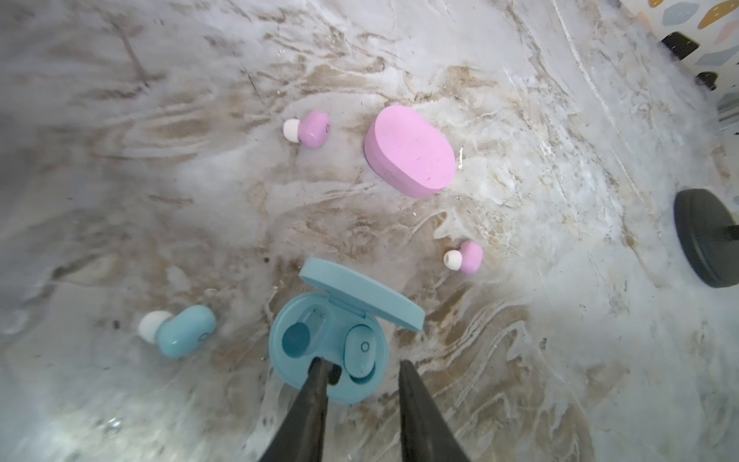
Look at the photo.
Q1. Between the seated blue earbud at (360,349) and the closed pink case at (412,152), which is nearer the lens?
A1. the seated blue earbud

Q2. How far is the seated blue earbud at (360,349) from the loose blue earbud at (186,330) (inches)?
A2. roughly 3.0 in

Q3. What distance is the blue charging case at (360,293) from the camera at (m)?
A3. roughly 0.097 m

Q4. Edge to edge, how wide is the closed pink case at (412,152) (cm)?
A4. roughly 5.8 cm

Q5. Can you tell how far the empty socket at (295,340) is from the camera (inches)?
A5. roughly 4.7 in

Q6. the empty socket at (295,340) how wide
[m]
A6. roughly 0.014 m

